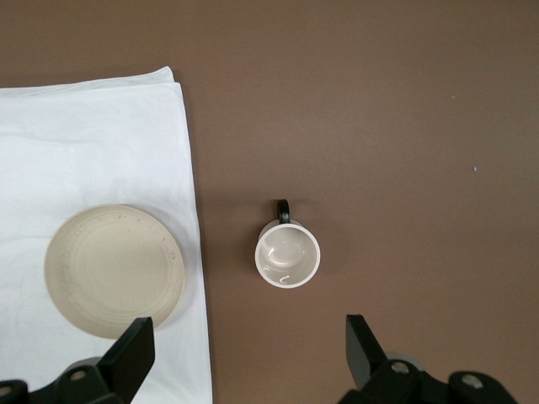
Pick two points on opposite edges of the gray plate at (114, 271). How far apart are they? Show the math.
Physical size ~ 22.3 cm
Opposite edges: (47, 291), (179, 249)
Apparent size = sqrt((179 - 47)**2 + (291 - 249)**2) = 139 px
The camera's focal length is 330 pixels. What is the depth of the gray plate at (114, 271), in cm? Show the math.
Distance from the camera = focal length * physical size / apparent size = 330 * 22.3 / 139 = 52.9 cm
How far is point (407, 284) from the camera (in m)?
0.569
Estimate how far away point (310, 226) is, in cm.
55.4
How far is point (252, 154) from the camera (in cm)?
53.8
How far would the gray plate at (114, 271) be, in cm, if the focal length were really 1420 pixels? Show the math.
Distance from the camera = focal length * physical size / apparent size = 1420 * 22.3 / 139 = 227.8 cm
